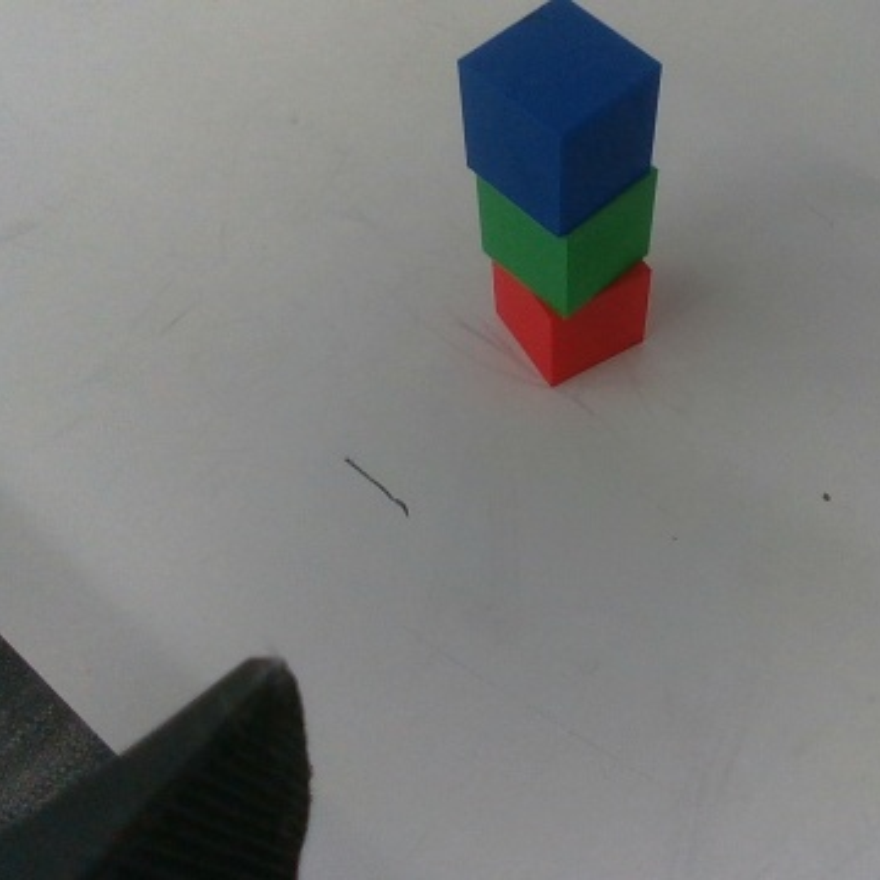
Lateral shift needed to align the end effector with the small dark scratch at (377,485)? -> It comes to 9.0 centimeters left.
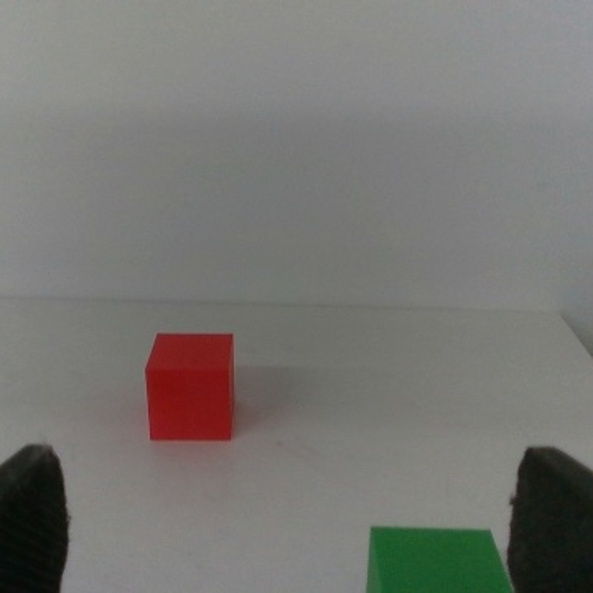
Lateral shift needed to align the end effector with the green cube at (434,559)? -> It comes to 6.3 centimeters right.
